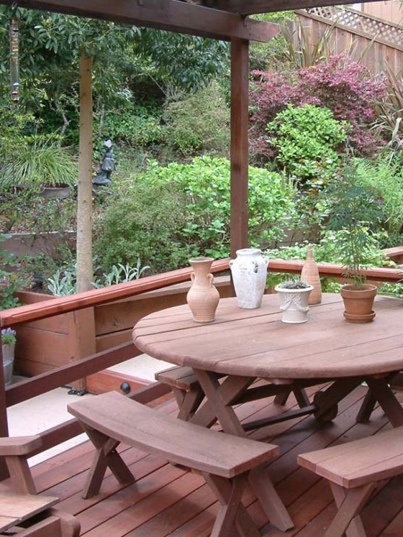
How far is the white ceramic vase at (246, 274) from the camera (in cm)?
286.7
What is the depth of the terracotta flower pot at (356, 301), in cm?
274.4
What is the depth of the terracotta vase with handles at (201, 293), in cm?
275.0
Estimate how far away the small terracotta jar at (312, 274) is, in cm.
297.9
